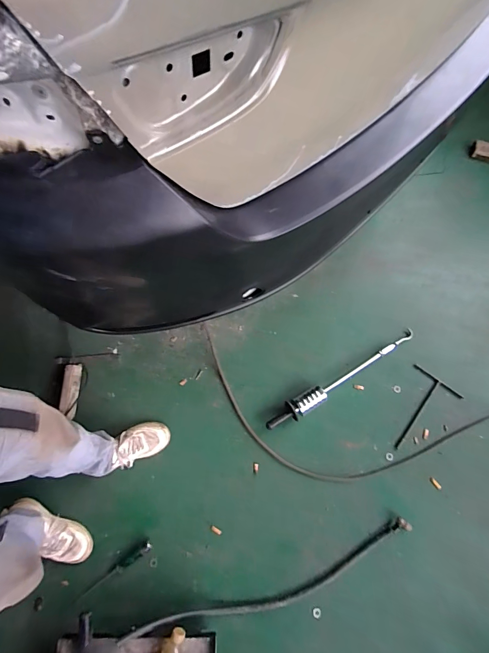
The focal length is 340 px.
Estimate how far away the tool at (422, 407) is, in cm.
116.7
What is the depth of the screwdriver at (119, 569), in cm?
98.8
